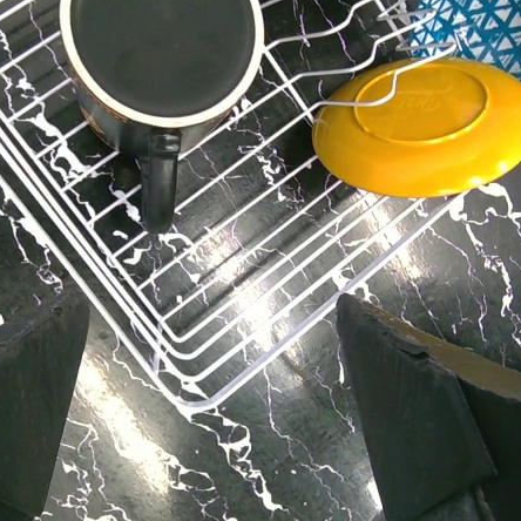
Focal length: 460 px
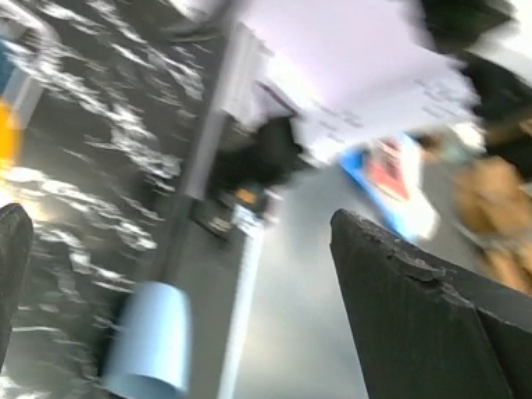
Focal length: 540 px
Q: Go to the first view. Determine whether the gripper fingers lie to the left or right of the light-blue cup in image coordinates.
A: Left.
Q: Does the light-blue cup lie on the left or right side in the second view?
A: Left.
